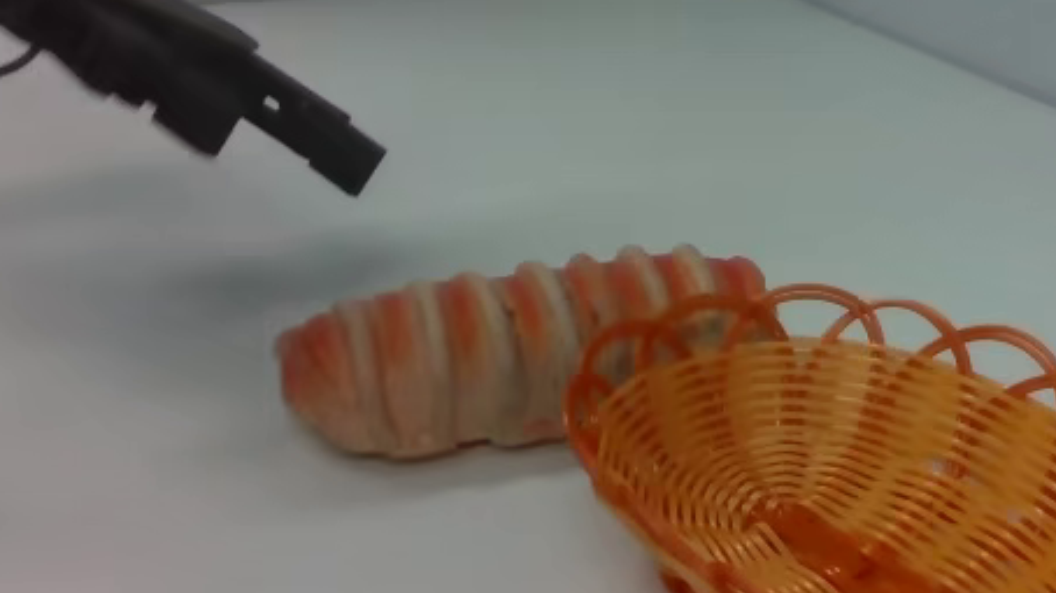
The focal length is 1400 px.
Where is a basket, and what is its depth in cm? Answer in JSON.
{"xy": [919, 519], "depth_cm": 33.8}
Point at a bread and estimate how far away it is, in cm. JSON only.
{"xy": [503, 354], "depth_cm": 37.9}
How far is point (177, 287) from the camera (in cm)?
48.5
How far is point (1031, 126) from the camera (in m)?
0.672
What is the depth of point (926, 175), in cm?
60.5
